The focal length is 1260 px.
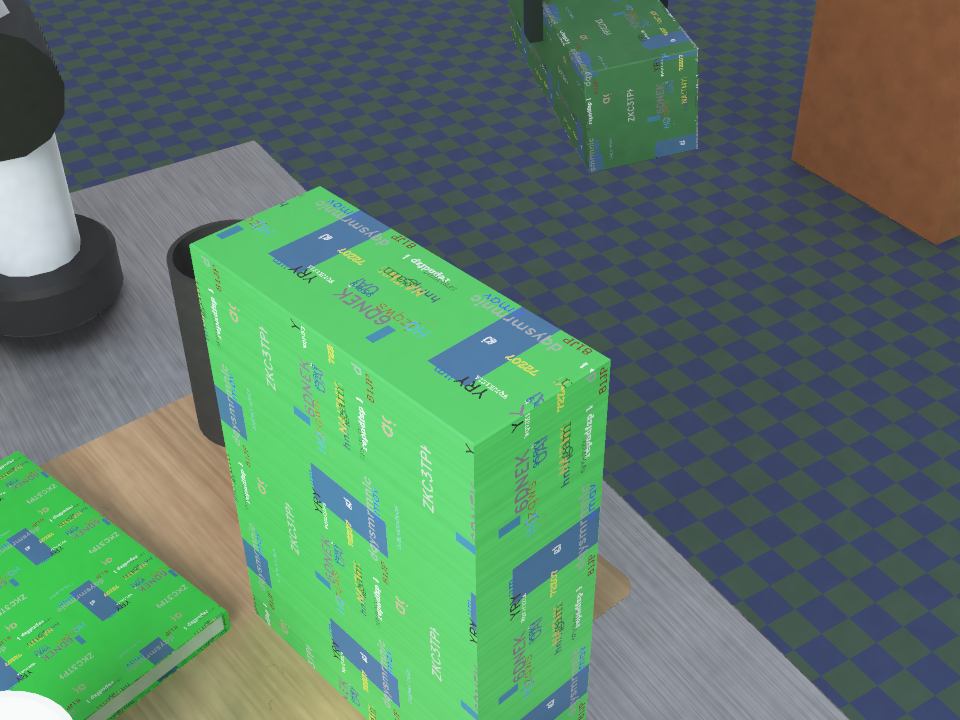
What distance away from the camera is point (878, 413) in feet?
6.90

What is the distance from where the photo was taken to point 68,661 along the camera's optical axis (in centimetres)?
58.9

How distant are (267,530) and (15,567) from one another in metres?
0.16

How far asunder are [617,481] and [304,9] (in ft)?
6.57

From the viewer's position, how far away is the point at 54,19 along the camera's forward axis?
3.42 meters

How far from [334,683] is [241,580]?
88 millimetres

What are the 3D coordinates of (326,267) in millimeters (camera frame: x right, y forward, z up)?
(-58, 479, 35)

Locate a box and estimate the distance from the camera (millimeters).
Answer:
(406, 466), 440 millimeters

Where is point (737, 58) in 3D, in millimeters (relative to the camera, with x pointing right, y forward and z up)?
(652, 3189, 763)

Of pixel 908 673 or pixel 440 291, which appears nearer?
pixel 440 291

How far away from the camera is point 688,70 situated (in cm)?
82.6

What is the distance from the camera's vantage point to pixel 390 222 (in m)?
2.59

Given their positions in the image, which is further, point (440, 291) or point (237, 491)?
point (237, 491)

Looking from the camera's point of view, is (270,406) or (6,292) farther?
(6,292)

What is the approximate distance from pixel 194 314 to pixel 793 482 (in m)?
1.47

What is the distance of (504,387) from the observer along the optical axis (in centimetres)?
42.2

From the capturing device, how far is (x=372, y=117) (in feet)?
9.70

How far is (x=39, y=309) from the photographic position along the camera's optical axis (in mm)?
796
